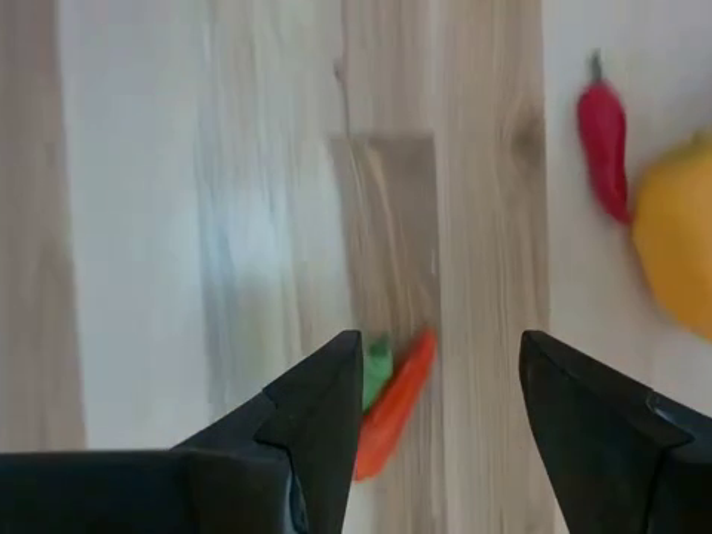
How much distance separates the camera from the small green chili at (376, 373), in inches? approximately 7 in
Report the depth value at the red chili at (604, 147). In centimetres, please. approximately 18 cm
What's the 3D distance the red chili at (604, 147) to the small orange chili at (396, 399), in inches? approximately 5 in
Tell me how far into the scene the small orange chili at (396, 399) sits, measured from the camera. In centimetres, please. approximately 17 cm
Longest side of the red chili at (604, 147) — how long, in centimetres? approximately 6 cm
